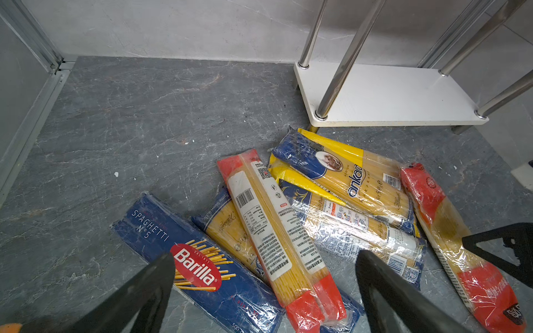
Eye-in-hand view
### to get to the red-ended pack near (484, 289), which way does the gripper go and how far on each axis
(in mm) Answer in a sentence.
You'd move 362 mm to the right, 233 mm down and 118 mm forward.

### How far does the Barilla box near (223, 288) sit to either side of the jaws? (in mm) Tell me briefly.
Should be 54 mm to the left.

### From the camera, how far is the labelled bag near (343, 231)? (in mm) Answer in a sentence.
Its depth is about 315 mm.

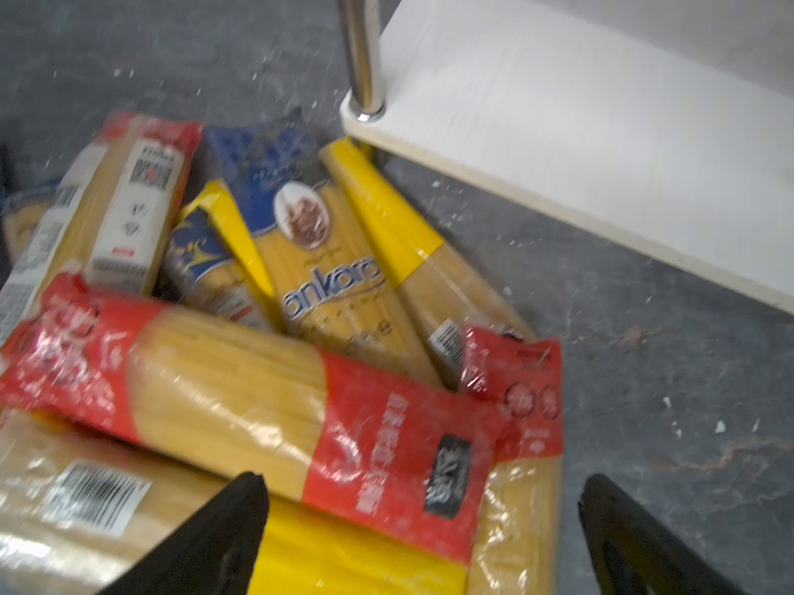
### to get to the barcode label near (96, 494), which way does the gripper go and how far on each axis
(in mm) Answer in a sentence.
You'd move 164 mm to the left, 71 mm down and 47 mm forward.

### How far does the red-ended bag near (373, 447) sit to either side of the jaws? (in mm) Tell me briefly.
Should be 27 mm to the left.

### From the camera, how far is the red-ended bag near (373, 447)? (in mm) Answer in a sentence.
Its depth is about 186 mm.

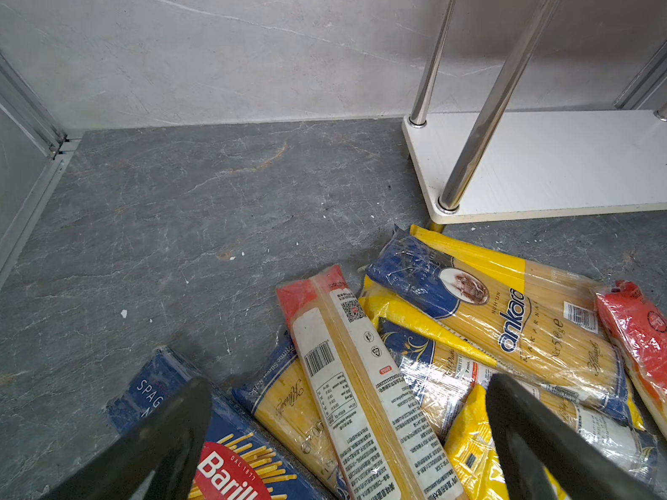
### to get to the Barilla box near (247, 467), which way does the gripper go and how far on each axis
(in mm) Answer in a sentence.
You'd move 81 mm to the left, 174 mm down and 66 mm forward.

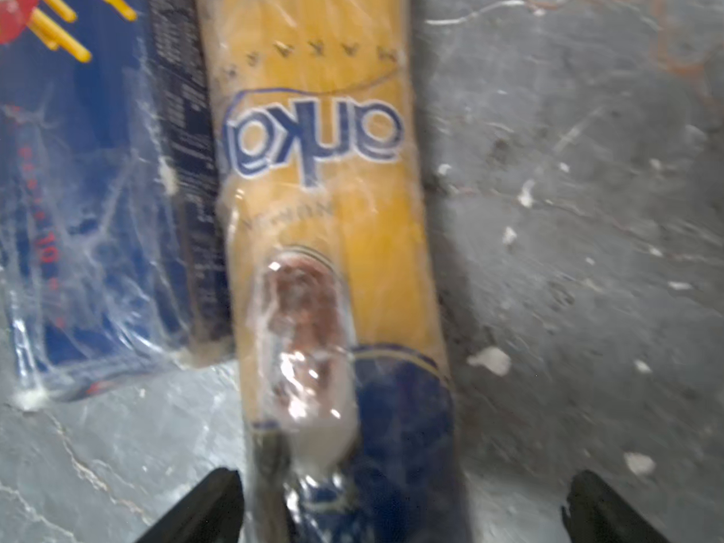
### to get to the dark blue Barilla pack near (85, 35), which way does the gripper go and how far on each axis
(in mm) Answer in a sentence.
You'd move 84 mm to the left, 93 mm up and 58 mm forward.

